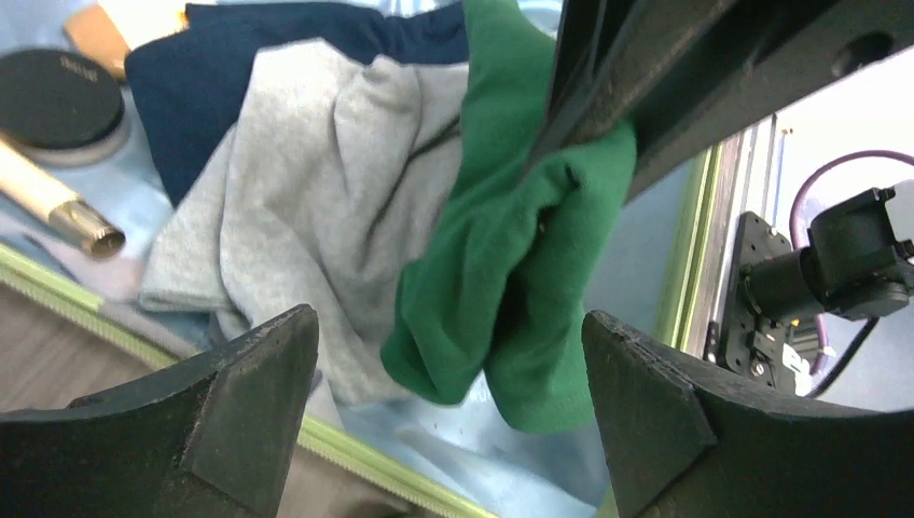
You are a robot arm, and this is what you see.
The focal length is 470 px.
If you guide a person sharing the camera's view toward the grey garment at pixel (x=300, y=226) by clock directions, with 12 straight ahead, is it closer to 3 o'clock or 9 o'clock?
9 o'clock.
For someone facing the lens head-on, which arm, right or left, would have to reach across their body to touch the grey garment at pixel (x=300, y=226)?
Left.
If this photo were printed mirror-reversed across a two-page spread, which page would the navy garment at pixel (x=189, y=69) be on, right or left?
Right.
